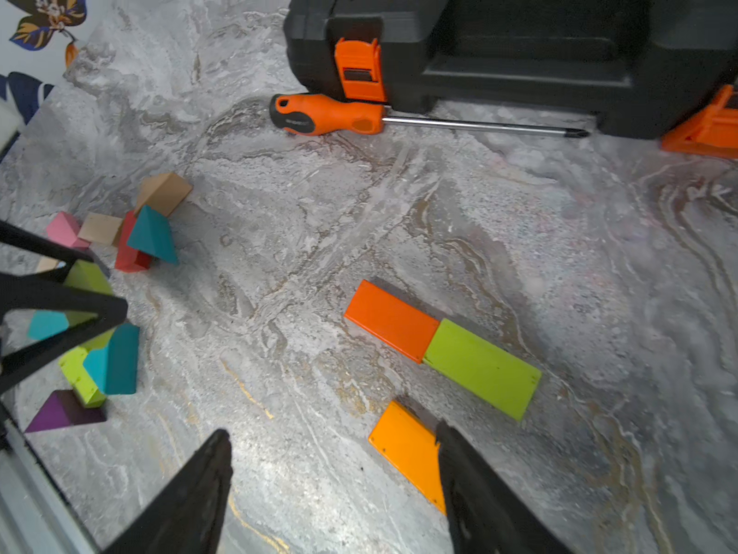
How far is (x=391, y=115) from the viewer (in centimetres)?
28.0

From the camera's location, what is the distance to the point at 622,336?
201 millimetres

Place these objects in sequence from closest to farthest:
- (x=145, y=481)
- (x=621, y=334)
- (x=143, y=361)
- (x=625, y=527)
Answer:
(x=625, y=527)
(x=621, y=334)
(x=145, y=481)
(x=143, y=361)

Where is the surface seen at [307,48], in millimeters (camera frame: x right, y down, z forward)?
(-50, -169, 239)

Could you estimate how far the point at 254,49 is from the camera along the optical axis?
352 millimetres

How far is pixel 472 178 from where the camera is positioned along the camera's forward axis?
249 mm

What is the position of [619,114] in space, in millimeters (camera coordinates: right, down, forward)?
(155, -95, 210)

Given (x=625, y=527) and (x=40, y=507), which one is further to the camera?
(x=40, y=507)

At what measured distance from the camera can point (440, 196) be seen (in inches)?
9.82

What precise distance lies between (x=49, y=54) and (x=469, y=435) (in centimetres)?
78.5

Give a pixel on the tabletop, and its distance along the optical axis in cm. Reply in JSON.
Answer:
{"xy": [626, 238], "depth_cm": 21.6}

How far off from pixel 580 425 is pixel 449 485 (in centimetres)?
13.8

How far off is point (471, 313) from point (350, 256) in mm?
98

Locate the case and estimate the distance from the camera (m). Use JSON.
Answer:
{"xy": [531, 57], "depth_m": 0.225}

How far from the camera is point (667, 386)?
0.19m

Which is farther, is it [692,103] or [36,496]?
[36,496]

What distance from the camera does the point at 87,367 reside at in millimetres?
239

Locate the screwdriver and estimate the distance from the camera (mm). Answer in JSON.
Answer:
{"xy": [330, 115], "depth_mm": 267}

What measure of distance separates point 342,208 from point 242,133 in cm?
15.0

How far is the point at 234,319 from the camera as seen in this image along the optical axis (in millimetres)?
255
